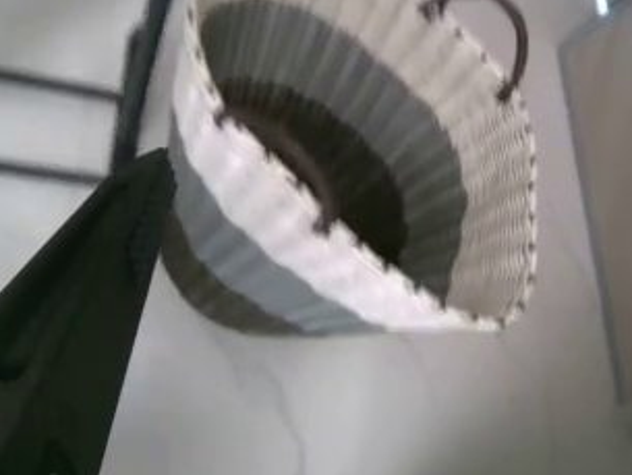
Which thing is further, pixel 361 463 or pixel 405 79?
pixel 361 463

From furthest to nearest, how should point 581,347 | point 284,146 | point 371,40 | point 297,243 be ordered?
point 581,347 → point 284,146 → point 371,40 → point 297,243

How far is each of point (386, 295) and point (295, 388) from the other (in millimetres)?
412

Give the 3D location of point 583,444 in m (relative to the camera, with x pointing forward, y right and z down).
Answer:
(1.165, 0.472, 0.364)

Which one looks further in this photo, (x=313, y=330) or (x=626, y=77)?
(x=626, y=77)

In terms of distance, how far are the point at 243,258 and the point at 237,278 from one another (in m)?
0.063

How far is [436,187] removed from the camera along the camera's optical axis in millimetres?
904

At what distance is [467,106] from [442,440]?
555 mm

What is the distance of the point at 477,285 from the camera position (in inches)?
29.55

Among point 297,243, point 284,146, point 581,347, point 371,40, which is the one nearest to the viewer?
point 297,243

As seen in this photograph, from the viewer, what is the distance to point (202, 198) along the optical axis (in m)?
0.744

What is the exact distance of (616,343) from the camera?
1.221 m

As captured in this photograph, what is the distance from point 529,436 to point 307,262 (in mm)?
660

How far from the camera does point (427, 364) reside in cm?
110.1

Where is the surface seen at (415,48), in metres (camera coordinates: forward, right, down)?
(0.811, 0.124, -0.234)

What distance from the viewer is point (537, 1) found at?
1.480 metres

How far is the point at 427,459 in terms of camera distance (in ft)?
3.493

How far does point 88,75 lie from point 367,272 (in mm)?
655

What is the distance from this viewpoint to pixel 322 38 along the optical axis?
34.80 inches

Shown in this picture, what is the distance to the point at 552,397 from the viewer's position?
1.165 metres

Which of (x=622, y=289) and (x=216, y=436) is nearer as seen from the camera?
(x=216, y=436)

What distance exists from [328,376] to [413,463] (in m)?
0.192

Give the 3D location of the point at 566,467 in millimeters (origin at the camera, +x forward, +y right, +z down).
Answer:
(1144, 433, 395)
